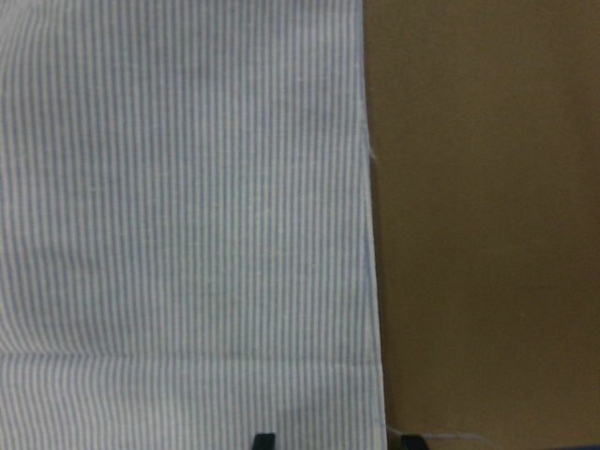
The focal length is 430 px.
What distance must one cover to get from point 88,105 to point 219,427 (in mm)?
114

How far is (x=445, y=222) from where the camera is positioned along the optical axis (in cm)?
14.9

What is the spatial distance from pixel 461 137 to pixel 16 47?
0.465 feet

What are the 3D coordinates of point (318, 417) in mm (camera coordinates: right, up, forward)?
(6, -68, 152)

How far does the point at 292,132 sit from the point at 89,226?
0.071 metres

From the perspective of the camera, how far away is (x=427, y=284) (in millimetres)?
151

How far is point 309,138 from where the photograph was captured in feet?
0.475

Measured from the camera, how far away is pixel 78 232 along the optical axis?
134mm

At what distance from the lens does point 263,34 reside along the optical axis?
139 millimetres

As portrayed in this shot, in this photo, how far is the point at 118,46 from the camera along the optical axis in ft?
0.426

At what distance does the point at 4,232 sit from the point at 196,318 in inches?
2.50

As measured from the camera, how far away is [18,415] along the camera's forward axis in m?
0.147

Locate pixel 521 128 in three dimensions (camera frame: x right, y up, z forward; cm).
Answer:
(7.5, 3.2, 14.8)

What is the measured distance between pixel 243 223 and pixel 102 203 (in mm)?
44

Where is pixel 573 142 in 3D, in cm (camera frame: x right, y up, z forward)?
(9.3, 2.8, 14.8)

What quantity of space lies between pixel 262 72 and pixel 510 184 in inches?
3.62

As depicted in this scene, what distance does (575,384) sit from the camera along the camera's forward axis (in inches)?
6.05

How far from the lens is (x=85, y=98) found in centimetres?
13.0
